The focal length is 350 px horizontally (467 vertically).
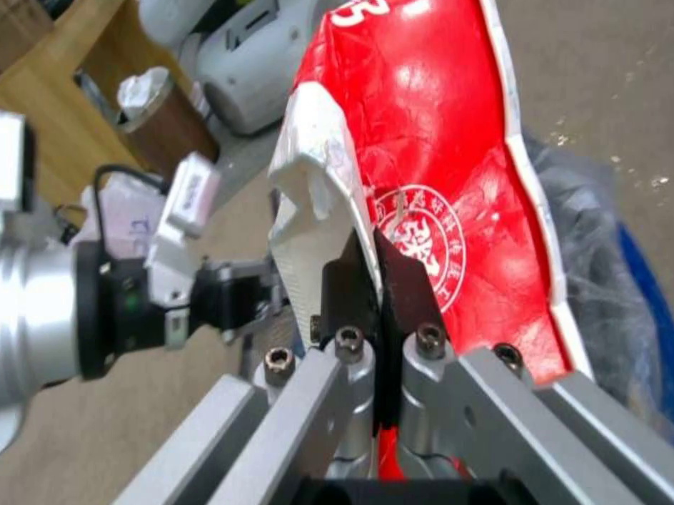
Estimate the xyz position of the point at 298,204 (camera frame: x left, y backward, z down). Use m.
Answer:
(0.015, -0.136, -0.014)

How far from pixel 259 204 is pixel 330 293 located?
3.051 feet

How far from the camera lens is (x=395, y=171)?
0.17m

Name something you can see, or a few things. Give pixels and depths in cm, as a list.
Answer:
- red carton (448, 174): 17.1 cm

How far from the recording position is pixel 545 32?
0.81m

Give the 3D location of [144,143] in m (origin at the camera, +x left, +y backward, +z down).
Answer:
(0.602, -1.081, -0.256)

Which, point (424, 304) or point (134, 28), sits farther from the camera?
point (134, 28)

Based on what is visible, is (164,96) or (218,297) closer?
(218,297)

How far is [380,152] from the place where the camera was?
0.542 feet

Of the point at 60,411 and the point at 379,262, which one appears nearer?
the point at 379,262

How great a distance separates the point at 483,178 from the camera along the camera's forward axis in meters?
0.17

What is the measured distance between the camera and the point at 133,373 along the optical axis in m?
0.89

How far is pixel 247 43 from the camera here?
3.407 ft

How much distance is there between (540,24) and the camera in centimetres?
82.9

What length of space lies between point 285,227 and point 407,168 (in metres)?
0.06

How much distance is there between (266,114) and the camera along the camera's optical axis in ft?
3.70

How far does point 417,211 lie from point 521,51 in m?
0.83

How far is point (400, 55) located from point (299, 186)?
7.6 centimetres
